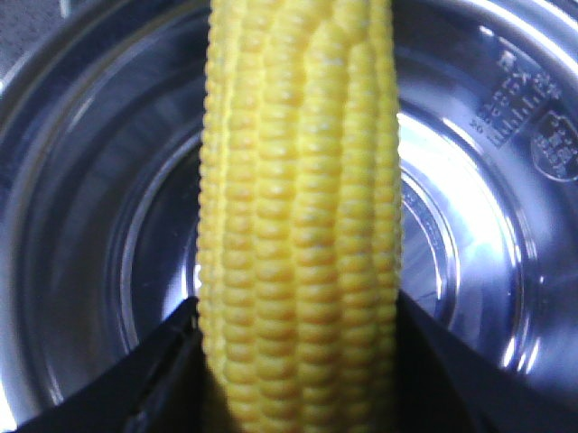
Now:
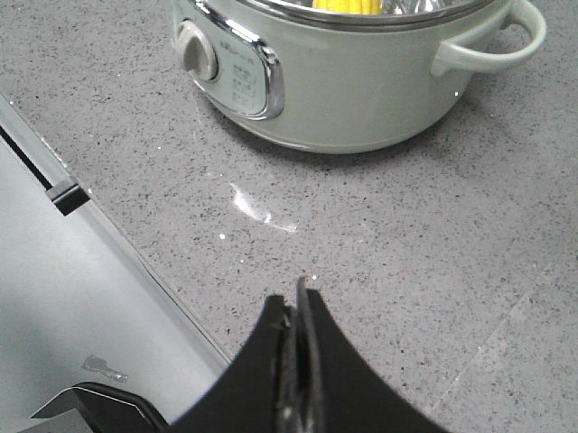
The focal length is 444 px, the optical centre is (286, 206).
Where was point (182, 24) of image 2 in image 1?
out of view
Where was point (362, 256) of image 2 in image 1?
out of view
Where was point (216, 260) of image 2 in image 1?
out of view
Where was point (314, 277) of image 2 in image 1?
out of view
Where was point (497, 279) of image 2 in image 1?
out of view
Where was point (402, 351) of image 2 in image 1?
out of view
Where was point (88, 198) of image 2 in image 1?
out of view
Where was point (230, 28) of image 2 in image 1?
out of view
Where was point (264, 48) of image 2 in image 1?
out of view
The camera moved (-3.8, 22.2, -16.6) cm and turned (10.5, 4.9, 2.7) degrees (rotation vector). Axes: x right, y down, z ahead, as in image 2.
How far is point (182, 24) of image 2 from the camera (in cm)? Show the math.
In image 1: out of view, so can't triangulate
Estimated depth ≈ 28.8 cm
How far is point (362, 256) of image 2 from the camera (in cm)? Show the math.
In image 1: out of view, so can't triangulate
Estimated depth ≈ 32.1 cm
